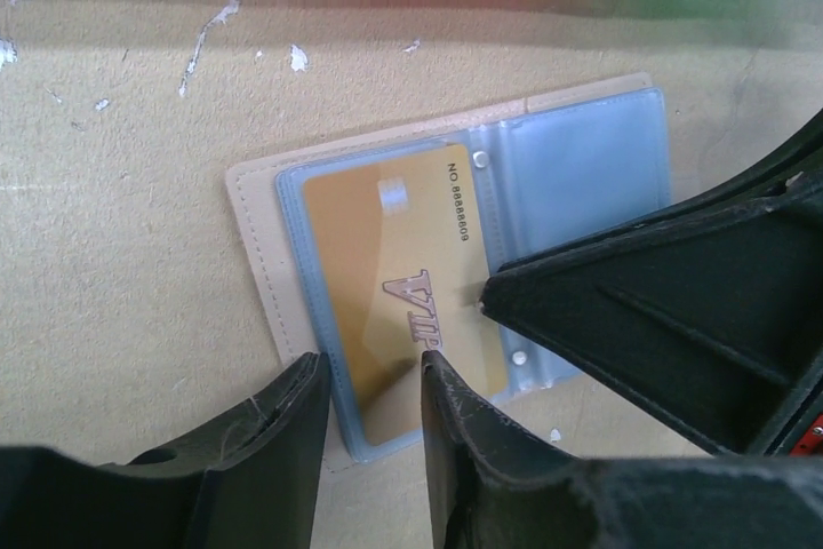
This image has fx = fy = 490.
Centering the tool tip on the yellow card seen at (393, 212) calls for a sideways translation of 0.2 inches right.
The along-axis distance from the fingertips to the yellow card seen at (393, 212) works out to 1.6 inches.
